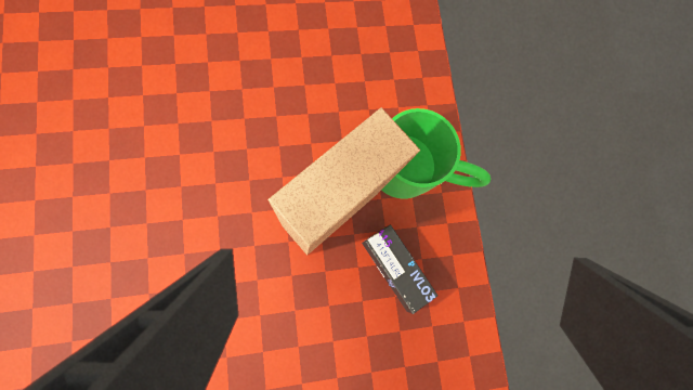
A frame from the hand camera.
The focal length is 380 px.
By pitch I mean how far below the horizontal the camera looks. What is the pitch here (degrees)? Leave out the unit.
78
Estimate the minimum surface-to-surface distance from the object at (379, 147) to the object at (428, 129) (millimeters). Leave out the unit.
6
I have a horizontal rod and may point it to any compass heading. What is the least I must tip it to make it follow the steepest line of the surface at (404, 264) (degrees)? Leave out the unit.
0
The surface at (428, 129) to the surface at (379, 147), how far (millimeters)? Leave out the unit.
147
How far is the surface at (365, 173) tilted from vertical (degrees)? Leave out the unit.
90
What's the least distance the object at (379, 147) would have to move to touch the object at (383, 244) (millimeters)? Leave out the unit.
26
